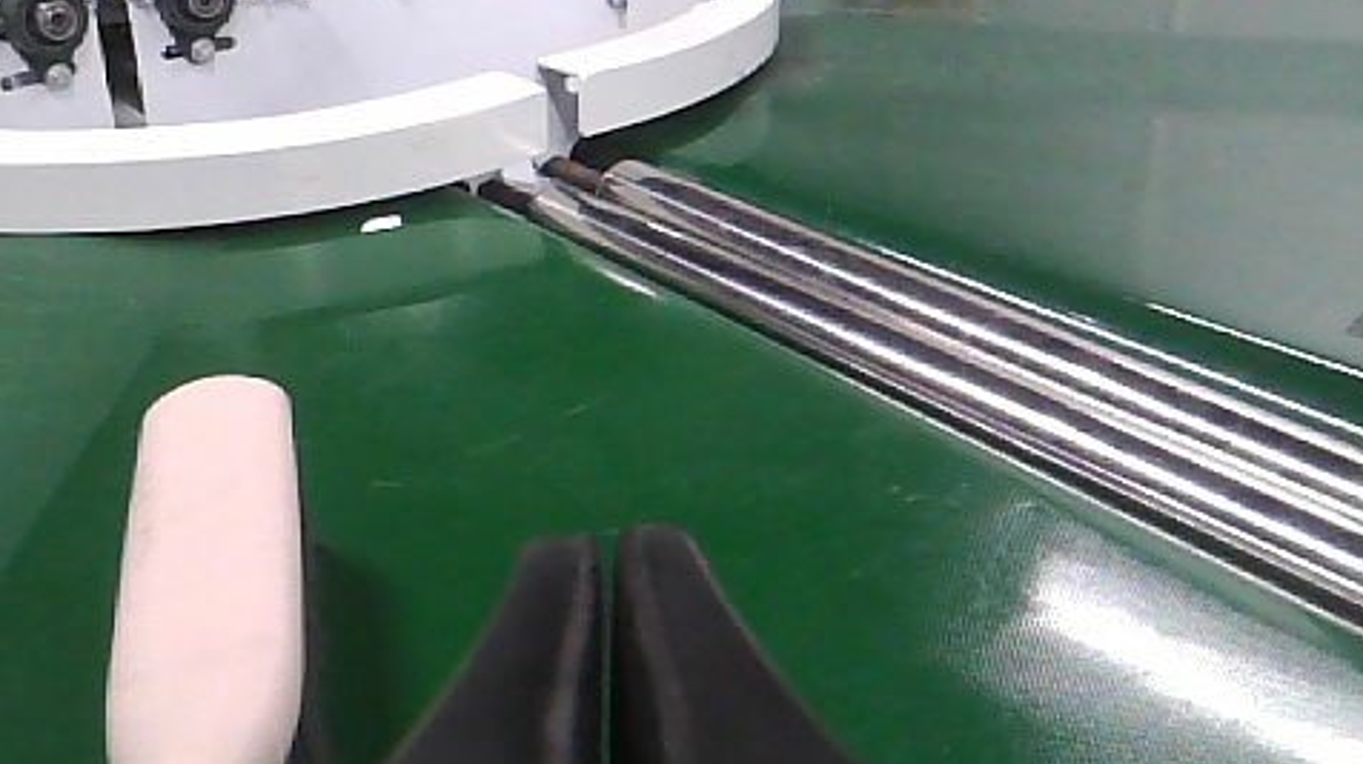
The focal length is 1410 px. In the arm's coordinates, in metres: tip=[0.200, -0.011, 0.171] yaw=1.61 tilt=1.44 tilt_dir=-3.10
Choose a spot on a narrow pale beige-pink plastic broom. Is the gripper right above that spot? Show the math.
Narrow pale beige-pink plastic broom: pixel (210, 619)
Where the gripper would land: below the image
Offset right in the image ≈ -0.076 m
Offset up in the image ≈ 0.127 m
Image right, in the arm's axes = (cos(yaw), sin(yaw)) = (cos(1.61), sin(1.61)) = (-0.039, 0.999)
Image up, in the arm's axes = (-sin(yaw), cos(yaw)) = (-0.999, -0.039)
Move = offset right * image right + offset up * image up = -0.076 * (-0.039, 0.999) + 0.127 * (-0.999, -0.039) = (-0.124, -0.081) m
Target = tip + move = (0.200, -0.011) + (-0.124, -0.081) = (0.076, -0.092) m
Length of the move = sqrt((-0.124)^2 + (-0.081)^2) = 0.148 m
Lined up (within 0.02 m)? 0.148 >= 0.02, so no
